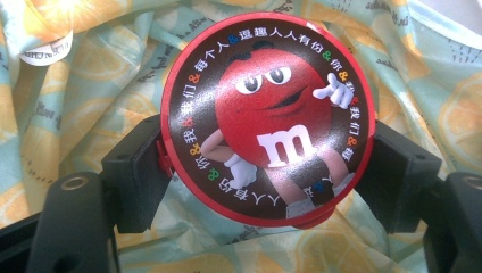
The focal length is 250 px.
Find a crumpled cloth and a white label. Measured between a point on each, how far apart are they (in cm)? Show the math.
Crumpled cloth: pixel (73, 73), depth ≈ 10.8 cm
White label: pixel (48, 50), depth ≈ 9.5 cm
Gap across the image ≈ 0.6 cm
Depth gap = 10.8 - 9.5 = 1.3 cm
Total distance = √(gap across the image² + depth gap²) = √(0.6² + 1.3²) = 1.4 cm
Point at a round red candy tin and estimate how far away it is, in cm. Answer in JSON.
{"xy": [267, 116], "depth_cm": 6.5}
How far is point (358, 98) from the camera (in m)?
0.069
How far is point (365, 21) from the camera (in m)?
0.133
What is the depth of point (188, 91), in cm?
6.5
